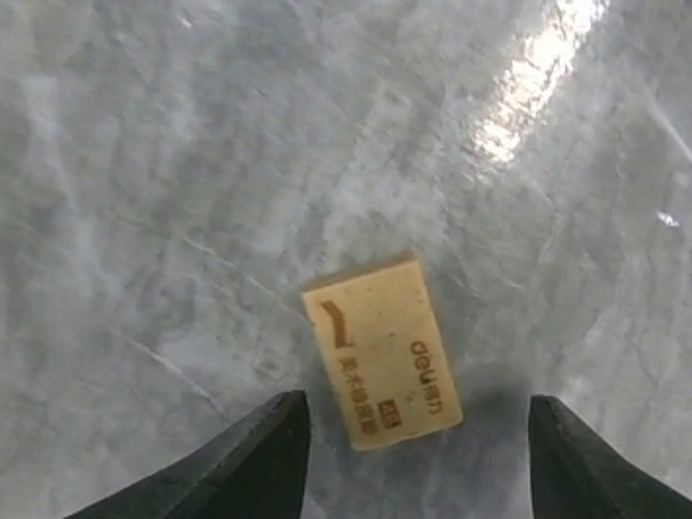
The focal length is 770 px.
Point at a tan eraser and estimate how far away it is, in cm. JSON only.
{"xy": [383, 354], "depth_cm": 13.9}
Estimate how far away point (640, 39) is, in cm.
14.3
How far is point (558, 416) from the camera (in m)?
0.13
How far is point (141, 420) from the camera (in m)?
0.15
